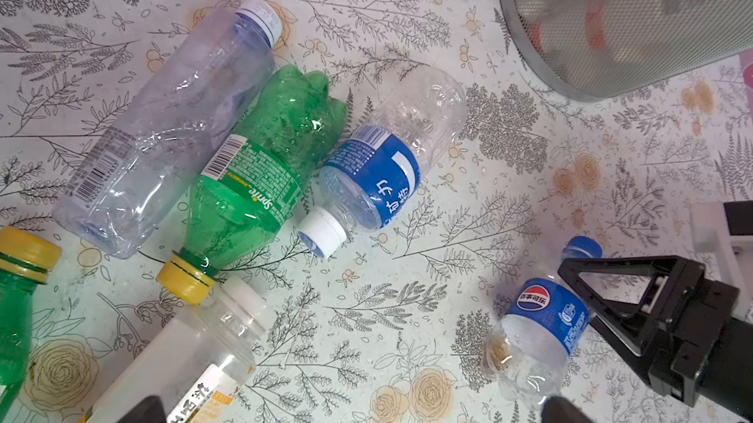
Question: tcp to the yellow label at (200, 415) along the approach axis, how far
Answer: 3.1 inches forward.

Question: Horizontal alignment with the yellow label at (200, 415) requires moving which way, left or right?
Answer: The yellow label at (200, 415)? left.

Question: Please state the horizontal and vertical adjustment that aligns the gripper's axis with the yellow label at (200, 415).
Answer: The gripper should go 3.3 inches left and 4.1 inches down.

